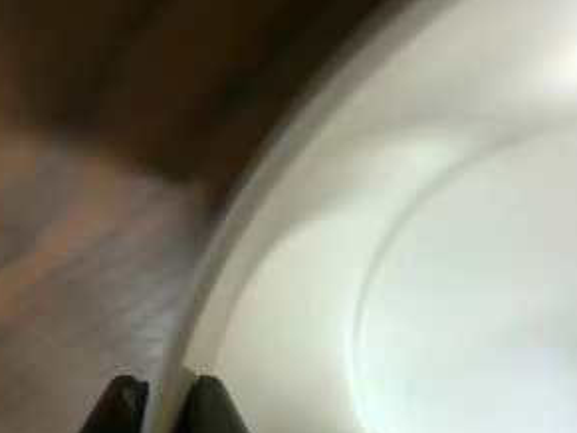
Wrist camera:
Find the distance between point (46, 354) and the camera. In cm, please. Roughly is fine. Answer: It's roughly 14 centimetres from the lens.
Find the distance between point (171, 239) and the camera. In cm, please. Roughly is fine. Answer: It's roughly 14 centimetres from the lens.
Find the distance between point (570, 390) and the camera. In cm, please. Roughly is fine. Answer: It's roughly 14 centimetres from the lens.
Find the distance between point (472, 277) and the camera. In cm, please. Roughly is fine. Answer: It's roughly 13 centimetres from the lens.
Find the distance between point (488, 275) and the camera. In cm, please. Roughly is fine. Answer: It's roughly 13 centimetres from the lens.
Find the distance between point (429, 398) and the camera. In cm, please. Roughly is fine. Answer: It's roughly 14 centimetres from the lens.
